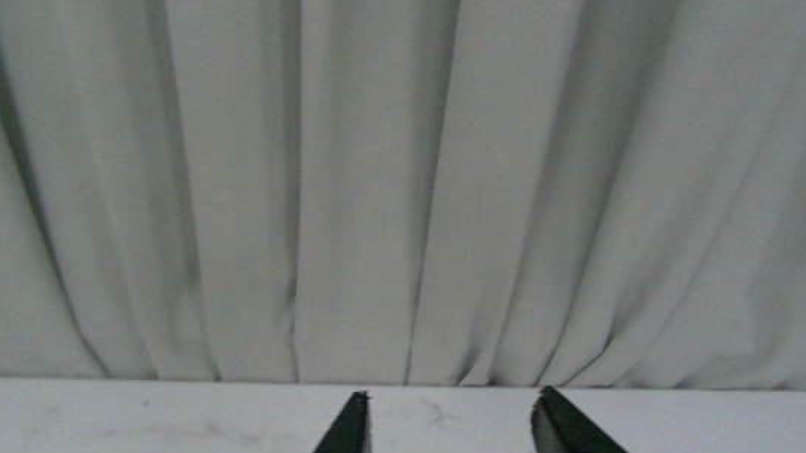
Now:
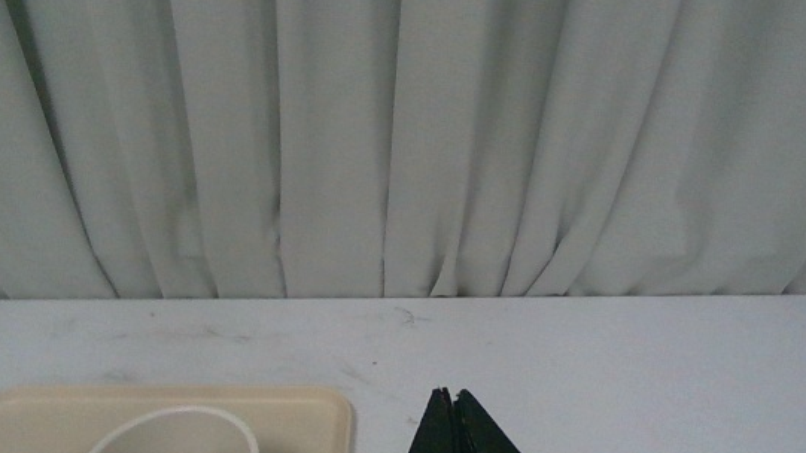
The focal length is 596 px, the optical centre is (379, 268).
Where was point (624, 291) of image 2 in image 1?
[676, 384]
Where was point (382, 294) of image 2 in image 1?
[406, 382]
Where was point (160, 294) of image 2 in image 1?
[155, 375]
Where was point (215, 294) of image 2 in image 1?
[218, 377]
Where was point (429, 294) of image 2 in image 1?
[460, 383]
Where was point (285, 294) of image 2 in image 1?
[297, 379]
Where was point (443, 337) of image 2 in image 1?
[478, 443]
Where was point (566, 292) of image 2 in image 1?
[612, 384]
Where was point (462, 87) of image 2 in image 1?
[518, 175]
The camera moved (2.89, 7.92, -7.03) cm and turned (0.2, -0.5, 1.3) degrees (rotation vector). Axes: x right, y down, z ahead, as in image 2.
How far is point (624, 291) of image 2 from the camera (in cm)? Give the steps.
Match in image 1: (676, 384)
Lens distortion: small
Without the rotation = (676, 384) rotated by (-0.2, 0.5, -1.3) degrees = (685, 380)
Disparity in y = 380 - 291 = 89 px
Pixels from centre = 380 - 268 = 112 px
Depth = (focal length * move down - pixels from centre * move ahead) / disparity = (596 * 7.92 - 112 * (-7.03)) / 89 = (4720.32 - (-787.36)) / 89 = 5507.68 / 89 = 61.9 cm
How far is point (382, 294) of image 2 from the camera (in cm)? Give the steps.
Match in image 1: (406, 382)
Lens distortion: small
Without the rotation = (406, 382) rotated by (-0.2, 0.5, -1.3) degrees = (414, 384)
Disparity in y = 384 - 294 = 90 px
Pixels from centre = 384 - 268 = 116 px
Depth = (focal length * move down - pixels from centre * move ahead) / disparity = (596 * 7.92 - 116 * (-7.03)) / 90 = (4720.32 - (-815.48)) / 90 = 5535.8 / 90 = 61.5 cm
